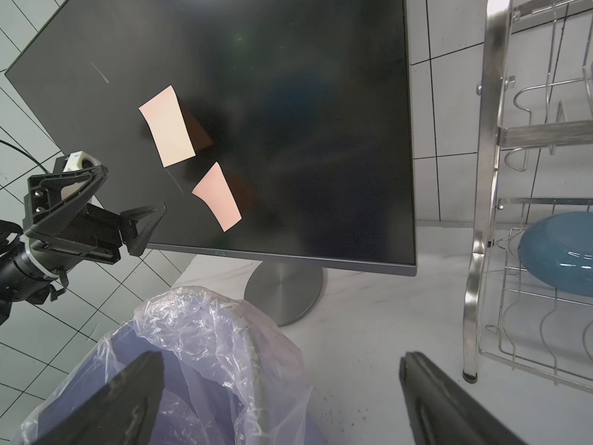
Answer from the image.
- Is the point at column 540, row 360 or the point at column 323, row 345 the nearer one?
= point at column 540, row 360
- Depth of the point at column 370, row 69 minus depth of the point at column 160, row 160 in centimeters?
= -16.3
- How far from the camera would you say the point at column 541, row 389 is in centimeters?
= 31.9
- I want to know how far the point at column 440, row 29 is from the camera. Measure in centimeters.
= 36.3
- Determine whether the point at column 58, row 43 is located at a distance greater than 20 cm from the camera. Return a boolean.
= True
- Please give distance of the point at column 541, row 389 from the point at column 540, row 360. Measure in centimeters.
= 3.4
